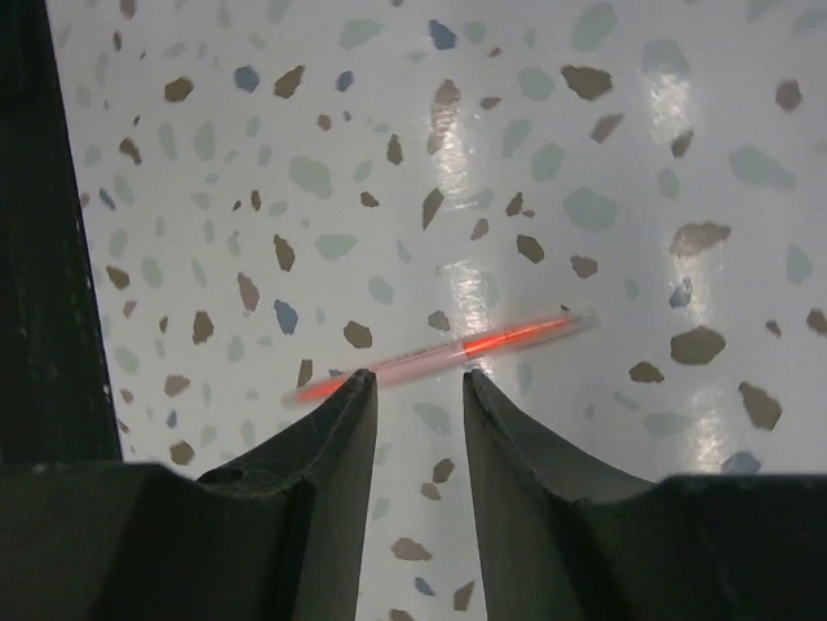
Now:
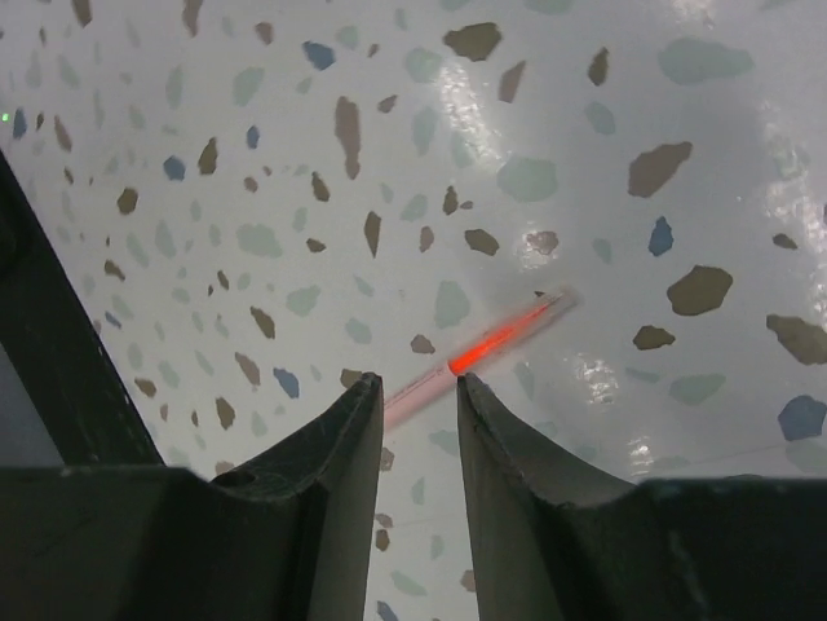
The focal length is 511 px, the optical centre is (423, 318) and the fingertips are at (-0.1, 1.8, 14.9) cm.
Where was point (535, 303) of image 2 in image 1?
[559, 315]
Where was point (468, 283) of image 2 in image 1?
[504, 280]
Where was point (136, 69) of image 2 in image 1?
out of view
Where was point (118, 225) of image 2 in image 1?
[156, 109]
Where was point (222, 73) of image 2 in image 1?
[338, 12]
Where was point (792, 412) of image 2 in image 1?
[734, 463]
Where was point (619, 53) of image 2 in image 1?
[701, 139]
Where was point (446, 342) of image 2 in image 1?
[463, 325]
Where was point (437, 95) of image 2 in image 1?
[538, 112]
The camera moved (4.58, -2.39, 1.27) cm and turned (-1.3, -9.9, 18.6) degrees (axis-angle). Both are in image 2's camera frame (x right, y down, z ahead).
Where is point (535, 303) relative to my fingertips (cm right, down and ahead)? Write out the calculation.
In image 1: (559, 315)
Lens distortion: small
With the camera's turn undone = (559, 315) rotated by (1.3, 9.9, -18.6) degrees = (647, 242)
Parallax in x = 647 - 535 = 112 px
Pixels from centre = 647 - 423 = 224 px
Depth = (focal length · move right - pixels from centre · move ahead) / parallax = (511 · 4.58 - 224 · 1.27) / 112 = (2340.38 - 284.48) / 112 = 2055.9 / 112 = 18.4 cm
Right of the camera = (x - centre x) · depth / focal length = (535 - 423) · 18.4 / 511 = 4.0 cm
Down from the camera = (y - centre y) · depth / focal length = (303 - 318) · 18.4 / 511 = -0.5 cm
From the fingertips = (right, down, depth) - fingertips = (4.0, -0.5, 18.4) - (-0.1, 1.8, 14.9) = (4.1, -2.3, 3.5) cm
Would closing now pinch that exact spot? no
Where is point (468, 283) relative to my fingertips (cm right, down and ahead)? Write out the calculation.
In image 1: (504, 280)
Lens distortion: small
With the camera's turn undone = (504, 280) rotated by (1.3, 9.9, -18.6) degrees = (577, 227)
Parallax in x = 577 - 468 = 109 px
Pixels from centre = 577 - 423 = 154 px
Depth = (focal length · move right - pixels from centre · move ahead) / parallax = (511 · 4.58 - 154 · 1.27) / 109 = (2340.38 - 195.58) / 109 = 2144.8 / 109 = 19.7 cm
Right of the camera = (x - centre x) · depth / focal length = (468 - 423) · 19.7 / 511 = 1.7 cm
Down from the camera = (y - centre y) · depth / focal length = (283 - 318) · 19.7 / 511 = -1.3 cm
From the fingertips = (right, down, depth) - fingertips = (1.7, -1.3, 19.7) - (-0.1, 1.8, 14.9) = (1.8, -3.1, 4.8) cm
Would closing now pinch that exact spot? no
